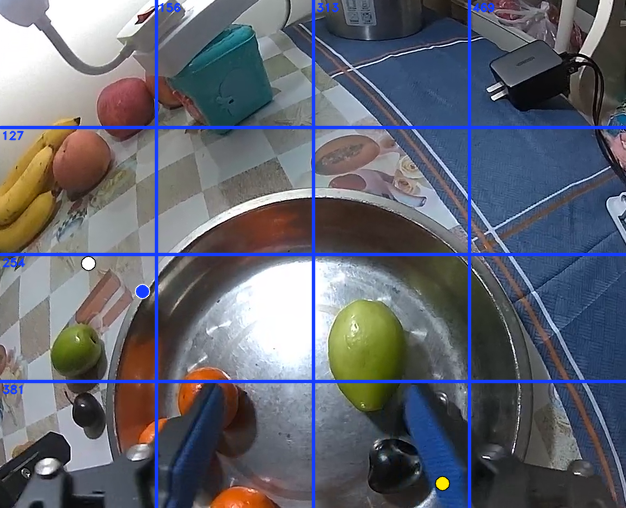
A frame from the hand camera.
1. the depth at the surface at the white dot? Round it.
approximately 26 cm
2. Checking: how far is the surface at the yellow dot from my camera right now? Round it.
approximately 6 cm
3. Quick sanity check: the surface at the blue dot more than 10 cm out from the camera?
yep
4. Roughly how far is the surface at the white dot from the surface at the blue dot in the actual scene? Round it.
approximately 13 cm
